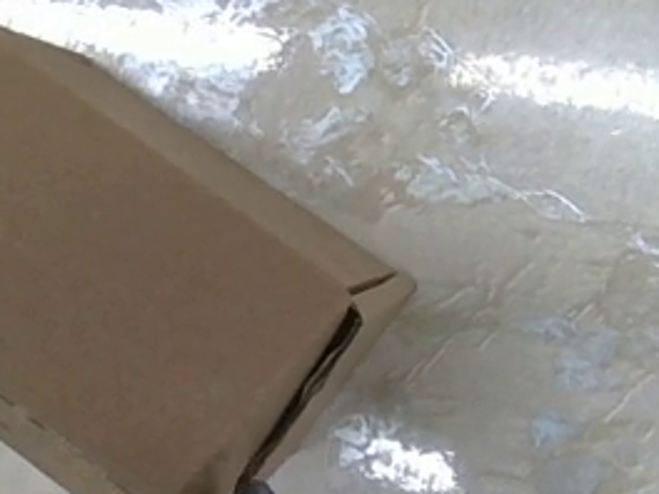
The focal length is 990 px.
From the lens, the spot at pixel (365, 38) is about 26.8 centimeters away.
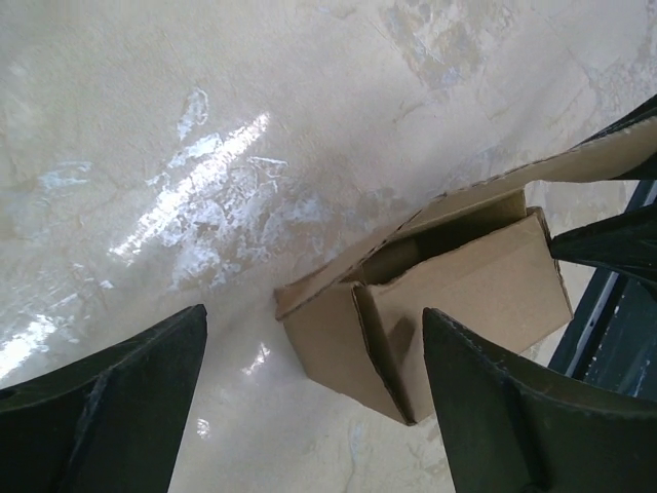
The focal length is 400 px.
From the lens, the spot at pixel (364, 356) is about 15.8 centimeters away.
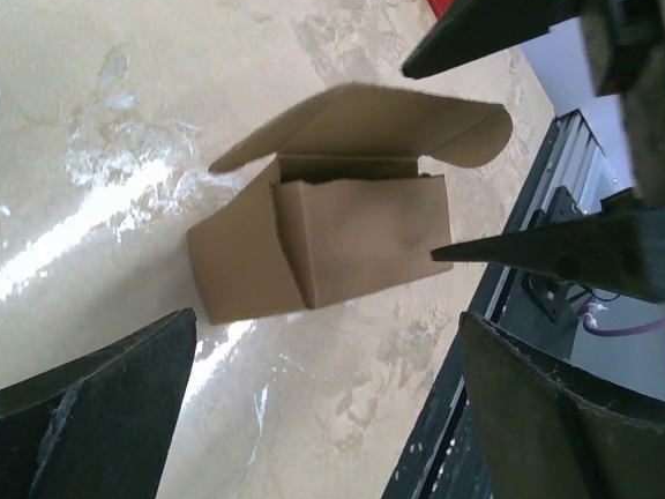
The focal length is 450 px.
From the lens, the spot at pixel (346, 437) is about 31.5 centimeters away.
